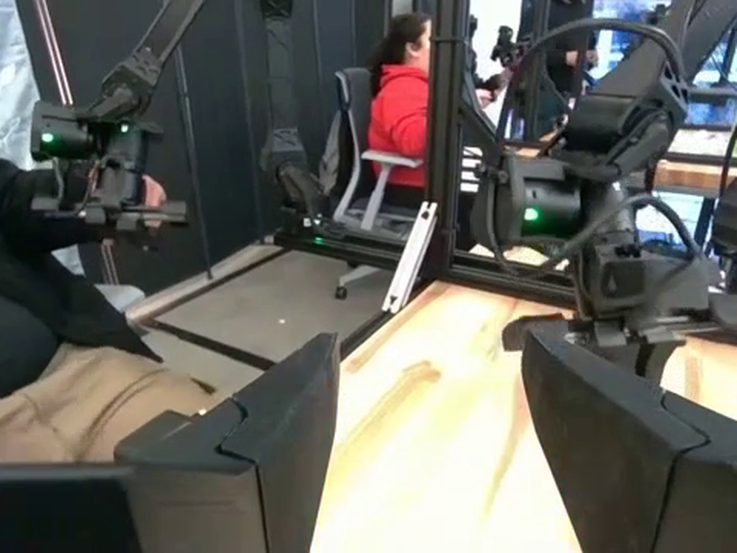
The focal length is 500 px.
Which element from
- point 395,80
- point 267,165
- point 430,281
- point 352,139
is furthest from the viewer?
point 352,139

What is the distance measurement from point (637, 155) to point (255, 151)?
277.5 centimetres

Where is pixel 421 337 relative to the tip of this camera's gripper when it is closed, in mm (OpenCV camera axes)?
(42, 48, 431)

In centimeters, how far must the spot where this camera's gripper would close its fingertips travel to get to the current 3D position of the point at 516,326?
28.0

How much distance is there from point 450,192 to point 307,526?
22.37 inches

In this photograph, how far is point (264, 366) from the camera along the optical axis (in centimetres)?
195.5

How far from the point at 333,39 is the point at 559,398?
138.64 inches

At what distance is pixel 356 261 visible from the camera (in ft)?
2.43

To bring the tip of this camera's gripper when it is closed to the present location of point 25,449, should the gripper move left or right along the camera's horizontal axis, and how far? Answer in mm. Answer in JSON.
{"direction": "left", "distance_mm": 289}

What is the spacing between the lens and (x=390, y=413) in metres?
0.42

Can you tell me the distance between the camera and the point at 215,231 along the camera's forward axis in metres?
2.78

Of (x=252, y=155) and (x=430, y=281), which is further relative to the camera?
(x=252, y=155)

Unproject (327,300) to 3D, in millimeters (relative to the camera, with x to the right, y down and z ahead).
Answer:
(-197, 116, 2481)

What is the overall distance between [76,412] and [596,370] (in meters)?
0.48

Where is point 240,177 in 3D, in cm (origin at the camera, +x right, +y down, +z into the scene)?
(-71.9, -55.9, 285.5)

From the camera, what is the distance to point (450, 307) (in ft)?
1.97

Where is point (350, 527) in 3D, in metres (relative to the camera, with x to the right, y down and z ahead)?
(-0.011, 0.161, 0.323)

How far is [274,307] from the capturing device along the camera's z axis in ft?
7.90

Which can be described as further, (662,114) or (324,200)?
(324,200)

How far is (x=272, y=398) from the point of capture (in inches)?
2.94

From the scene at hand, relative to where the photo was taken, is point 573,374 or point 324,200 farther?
point 324,200

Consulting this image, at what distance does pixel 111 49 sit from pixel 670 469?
2.44 m

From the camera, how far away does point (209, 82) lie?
2544mm

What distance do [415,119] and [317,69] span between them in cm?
141.7

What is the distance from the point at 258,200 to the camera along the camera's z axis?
3.03 meters

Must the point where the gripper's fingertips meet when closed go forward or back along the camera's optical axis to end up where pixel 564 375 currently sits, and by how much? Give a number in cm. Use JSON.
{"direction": "back", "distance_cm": 2.4}

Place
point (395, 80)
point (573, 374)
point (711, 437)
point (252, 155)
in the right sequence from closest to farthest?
point (711, 437) → point (573, 374) → point (395, 80) → point (252, 155)
